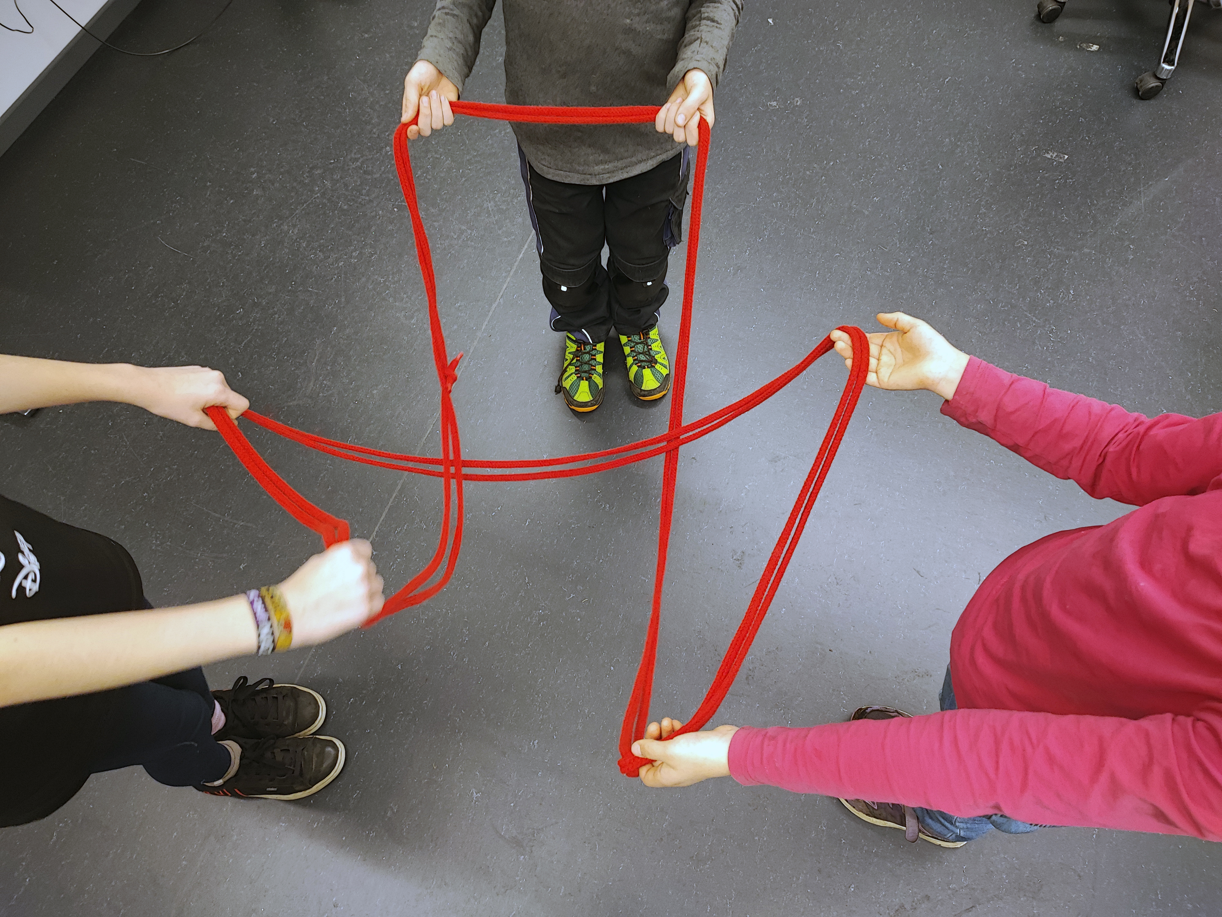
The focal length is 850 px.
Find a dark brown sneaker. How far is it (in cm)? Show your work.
Pixel: (283, 768)
Edge pixels: (196, 786), (346, 755)
Size in the image = √((346 - 196)² + (786 - 755)²) = 153 px
Physical size ≈ 26.0 cm
Depth = focal length × physical size / size in the image = 850 × 26.0 / 153 = 144.4 cm
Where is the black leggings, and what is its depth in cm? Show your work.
Pixel: (623, 233)
Edge pixels: (577, 335), (685, 147)
Size in the image = √((685 - 577)² + (335 - 147)²) = 217 px
Physical size ≈ 37.6 cm
Depth = focal length × physical size / size in the image = 850 × 37.6 / 217 = 147.3 cm
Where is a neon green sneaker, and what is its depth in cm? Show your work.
Pixel: (582, 374)
Edge pixels: (581, 341), (583, 412)
Size in the image = √((583 - 581)² + (412 - 341)²) = 71 px
Physical size ≈ 14.7 cm
Depth = focal length × physical size / size in the image = 850 × 14.7 / 71 = 176.0 cm
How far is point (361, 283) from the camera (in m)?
1.98
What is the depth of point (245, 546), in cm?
168.7
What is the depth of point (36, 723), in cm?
96.1
